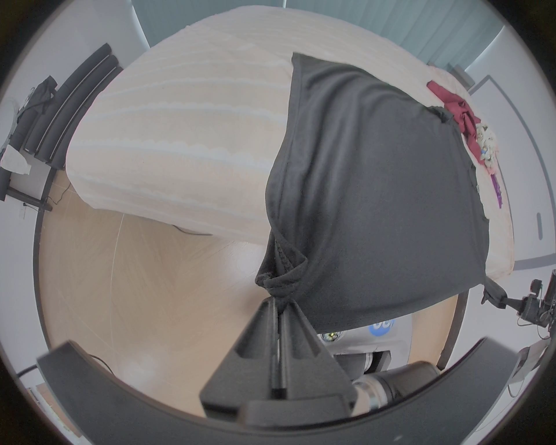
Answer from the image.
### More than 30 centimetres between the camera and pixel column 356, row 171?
no

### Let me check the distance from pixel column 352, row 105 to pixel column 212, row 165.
roughly 23.6 centimetres

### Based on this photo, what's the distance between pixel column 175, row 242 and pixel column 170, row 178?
roughly 52.0 centimetres

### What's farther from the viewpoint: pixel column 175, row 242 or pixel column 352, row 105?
pixel column 175, row 242

